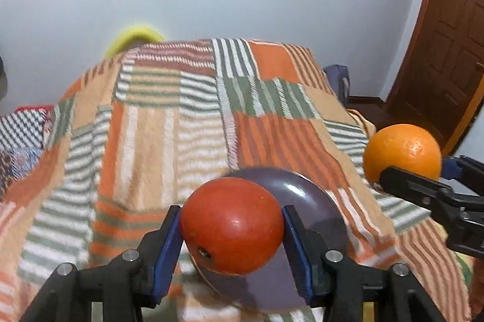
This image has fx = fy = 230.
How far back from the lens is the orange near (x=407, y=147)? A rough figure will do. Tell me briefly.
The orange near (x=407, y=147) sits about 130 millimetres away.
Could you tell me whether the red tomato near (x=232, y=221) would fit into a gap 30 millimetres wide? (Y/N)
N.
